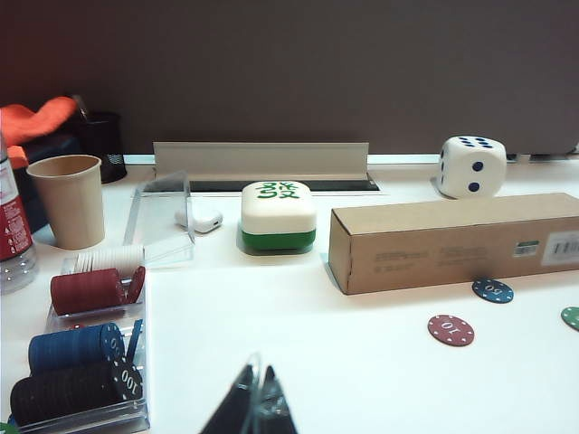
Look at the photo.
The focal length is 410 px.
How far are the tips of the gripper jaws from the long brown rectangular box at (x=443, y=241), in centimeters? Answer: 34.4cm
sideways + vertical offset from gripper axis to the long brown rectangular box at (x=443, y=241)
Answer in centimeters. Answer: right 15.0cm, down 13.6cm
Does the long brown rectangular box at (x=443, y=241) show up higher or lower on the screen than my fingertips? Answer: higher
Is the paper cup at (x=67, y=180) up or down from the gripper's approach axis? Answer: down
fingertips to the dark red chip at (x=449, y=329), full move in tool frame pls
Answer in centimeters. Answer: right 14.0cm, down 18.1cm, forward 20.5cm
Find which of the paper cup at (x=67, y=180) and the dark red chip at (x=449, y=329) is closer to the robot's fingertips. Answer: the dark red chip
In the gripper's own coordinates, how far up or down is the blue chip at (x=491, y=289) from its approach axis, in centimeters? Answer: down 18.5cm
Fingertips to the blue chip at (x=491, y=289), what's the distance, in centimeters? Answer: 38.2cm
